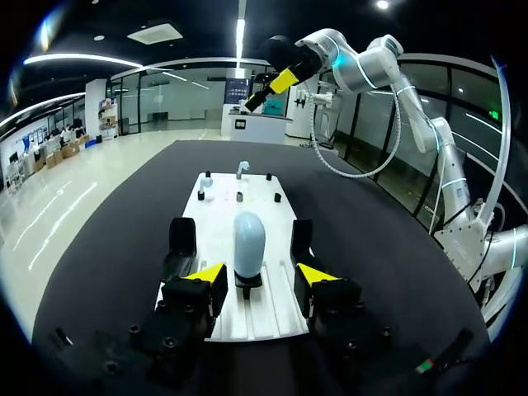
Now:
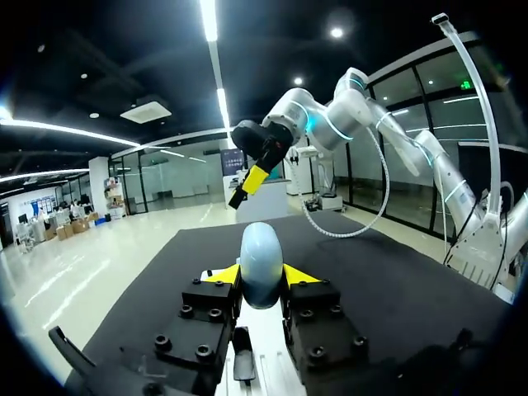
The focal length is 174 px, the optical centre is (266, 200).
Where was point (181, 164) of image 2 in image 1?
[182, 87]
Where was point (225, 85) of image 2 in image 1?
[247, 16]
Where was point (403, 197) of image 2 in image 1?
[397, 176]
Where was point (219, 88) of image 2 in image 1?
[239, 19]
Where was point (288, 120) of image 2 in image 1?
[321, 48]
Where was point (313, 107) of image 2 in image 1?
[345, 48]
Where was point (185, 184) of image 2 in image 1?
[182, 107]
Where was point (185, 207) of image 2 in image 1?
[179, 130]
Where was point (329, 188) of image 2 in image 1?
[328, 139]
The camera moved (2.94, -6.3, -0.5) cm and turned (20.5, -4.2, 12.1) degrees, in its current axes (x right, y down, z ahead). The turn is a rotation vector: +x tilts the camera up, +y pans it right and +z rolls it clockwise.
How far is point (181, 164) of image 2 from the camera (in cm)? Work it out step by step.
Same point in image 1: (182, 87)
Lens distortion: too large to triangulate
Depth ≈ 448.9 cm
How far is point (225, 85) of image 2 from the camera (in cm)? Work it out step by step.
Same point in image 1: (247, 16)
Lens distortion: too large to triangulate
Depth ≈ 256.0 cm
